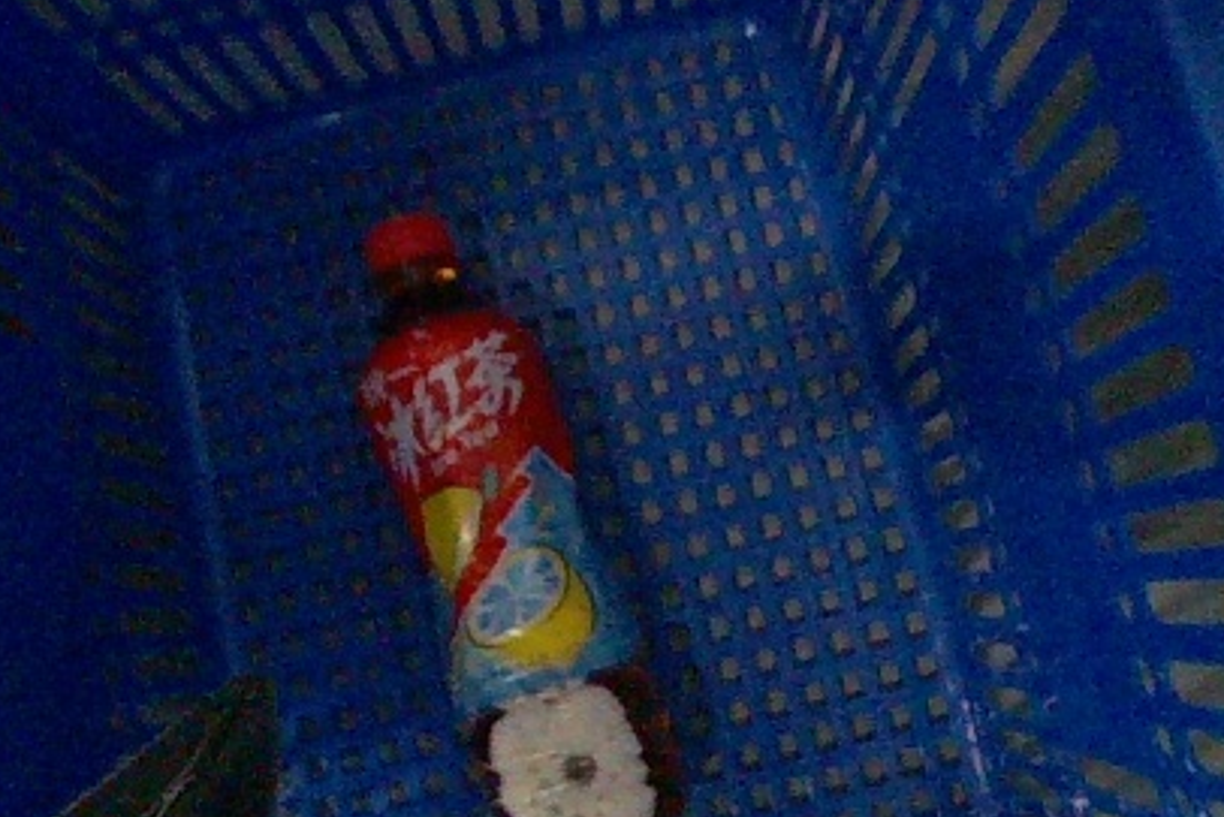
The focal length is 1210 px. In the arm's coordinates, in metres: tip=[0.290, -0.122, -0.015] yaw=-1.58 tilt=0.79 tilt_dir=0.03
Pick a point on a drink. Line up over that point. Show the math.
Drink: pixel (495, 577)
Spot straight below the gripper: (705, 765)
Offset right in the picture ≈ -0.066 m
Offset up in the picture ≈ 0.054 m
Picture right, in the arm's axes = (cos(yaw), sin(yaw)) = (cos(-1.58), sin(-1.58)) = (-0.009, -1.000)
Picture up, in the arm's axes = (-sin(yaw), cos(yaw)) = (1.000, -0.009)
Move = offset right * picture right + offset up * picture up = -0.066 * (-0.009, -1.000) + 0.054 * (1.000, -0.009) = (0.055, 0.066) m
Target = tip + move = (0.290, -0.122) + (0.055, 0.066) = (0.345, -0.056) m
Length of the move = sqrt(0.055^2 + 0.066^2) = 0.086 m
Lined up already (within 0.02 m)? 0.086 >= 0.02, so no
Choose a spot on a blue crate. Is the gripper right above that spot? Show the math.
Blue crate: pixel (963, 170)
Spot straight below the gripper: (705, 765)
Offset right in the picture ≈ 0.066 m
Offset up in the picture ≈ 0.153 m
Picture right, in the arm's axes = (cos(yaw), sin(yaw)) = (cos(-1.58), sin(-1.58)) = (-0.009, -1.000)
Picture up, in the arm's axes = (-sin(yaw), cos(yaw)) = (1.000, -0.009)
Move = offset right * picture right + offset up * picture up = 0.066 * (-0.009, -1.000) + 0.153 * (1.000, -0.009) = (0.152, -0.067) m
Target = tip + move = (0.290, -0.122) + (0.152, -0.067) = (0.442, -0.189) m
Length of the move = sqrt(0.152^2 + (-0.067)^2) = 0.166 m
Lined up (within 0.02 m)? 0.166 >= 0.02, so no
